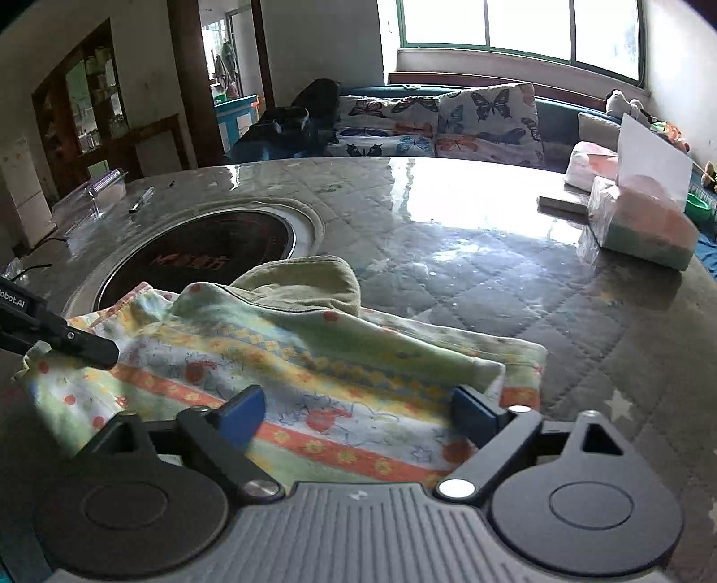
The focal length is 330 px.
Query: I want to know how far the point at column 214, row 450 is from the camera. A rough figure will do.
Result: around 0.07 m
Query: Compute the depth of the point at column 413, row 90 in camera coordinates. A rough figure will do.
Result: around 1.60 m
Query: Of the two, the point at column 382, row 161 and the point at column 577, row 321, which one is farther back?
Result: the point at column 382, row 161
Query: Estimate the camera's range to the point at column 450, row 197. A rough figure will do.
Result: around 0.37 m
